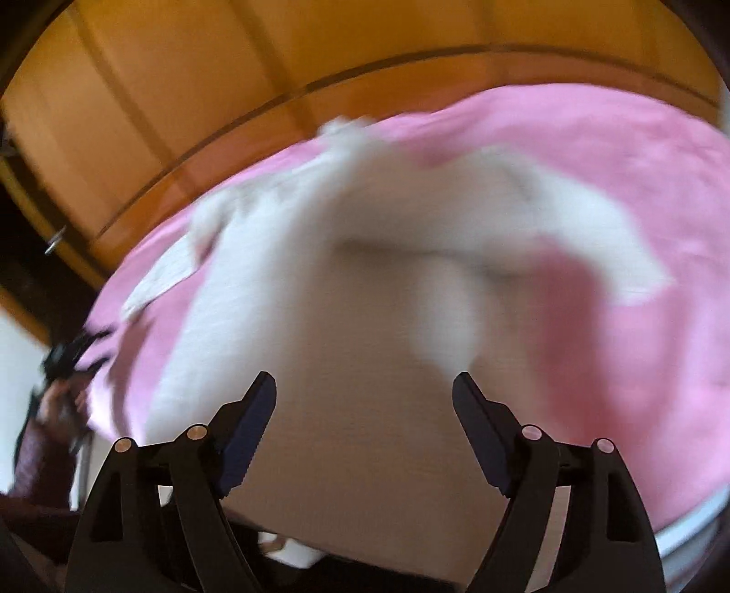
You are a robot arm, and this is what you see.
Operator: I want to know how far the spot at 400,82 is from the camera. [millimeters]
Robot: 378 millimetres.
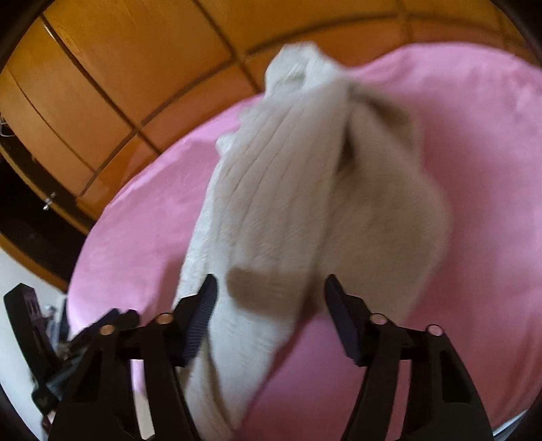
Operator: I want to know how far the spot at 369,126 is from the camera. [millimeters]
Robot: 204 millimetres.
